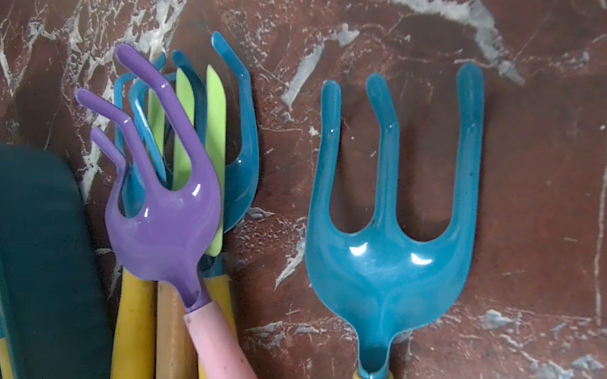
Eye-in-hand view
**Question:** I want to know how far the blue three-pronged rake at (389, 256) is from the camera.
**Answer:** Looks like 6.3 in.

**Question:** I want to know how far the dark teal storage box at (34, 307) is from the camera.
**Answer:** Looks like 10.2 in.

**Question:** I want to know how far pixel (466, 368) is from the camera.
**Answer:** Looks like 6.0 in.

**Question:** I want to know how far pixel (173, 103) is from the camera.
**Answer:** Looks like 7.9 in.

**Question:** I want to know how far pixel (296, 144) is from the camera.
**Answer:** Looks like 8.2 in.

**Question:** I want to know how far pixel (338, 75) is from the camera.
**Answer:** Looks like 7.6 in.

